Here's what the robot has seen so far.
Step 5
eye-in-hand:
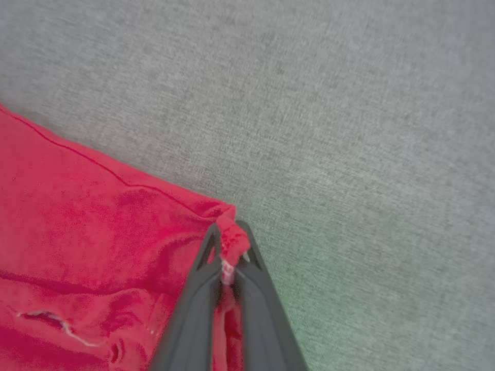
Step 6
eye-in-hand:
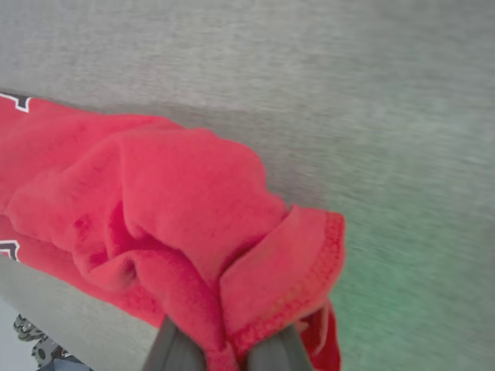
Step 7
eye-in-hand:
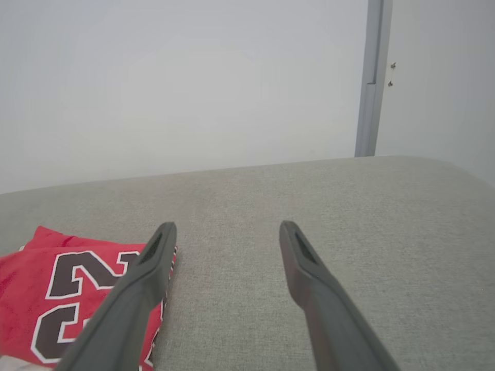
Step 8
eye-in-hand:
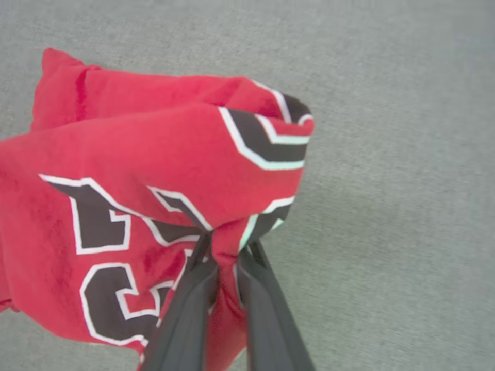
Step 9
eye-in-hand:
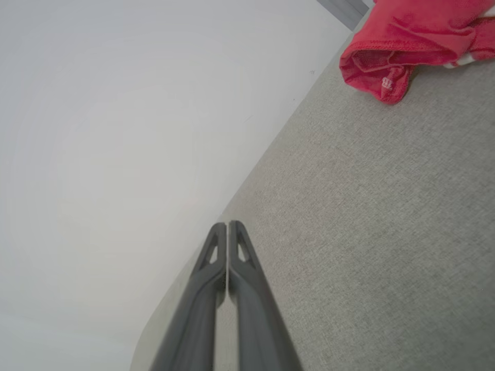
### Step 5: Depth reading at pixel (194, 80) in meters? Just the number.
0.126

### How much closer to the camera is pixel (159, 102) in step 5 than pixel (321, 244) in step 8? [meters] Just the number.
0.056

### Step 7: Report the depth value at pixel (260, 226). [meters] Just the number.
0.308

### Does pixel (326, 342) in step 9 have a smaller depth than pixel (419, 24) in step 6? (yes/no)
No

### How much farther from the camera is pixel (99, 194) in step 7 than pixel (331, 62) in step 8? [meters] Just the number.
0.236

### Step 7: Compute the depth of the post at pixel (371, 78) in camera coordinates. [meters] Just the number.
0.585

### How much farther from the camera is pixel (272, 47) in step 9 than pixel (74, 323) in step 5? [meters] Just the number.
0.398

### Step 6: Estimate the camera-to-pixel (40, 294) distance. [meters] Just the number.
0.185

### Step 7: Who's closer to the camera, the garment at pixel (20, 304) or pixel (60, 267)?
garment at pixel (20, 304)

